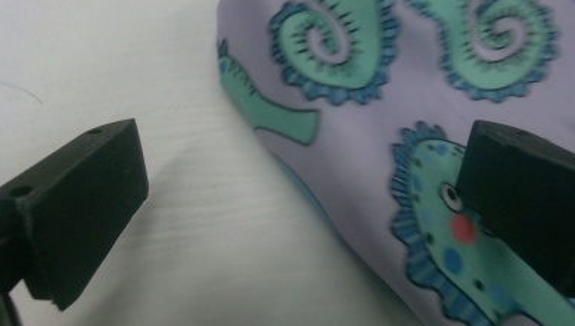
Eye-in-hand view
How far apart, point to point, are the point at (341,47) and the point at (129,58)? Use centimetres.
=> 8.3 centimetres.
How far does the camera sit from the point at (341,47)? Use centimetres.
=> 9.3 centimetres.
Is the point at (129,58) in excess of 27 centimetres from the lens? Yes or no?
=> No.
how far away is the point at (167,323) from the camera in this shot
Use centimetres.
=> 9.0 centimetres.
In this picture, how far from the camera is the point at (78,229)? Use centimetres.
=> 6.5 centimetres.
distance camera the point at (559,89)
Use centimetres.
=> 11.2 centimetres.
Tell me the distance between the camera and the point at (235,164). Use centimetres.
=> 11.0 centimetres.
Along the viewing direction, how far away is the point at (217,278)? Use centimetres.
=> 9.6 centimetres.
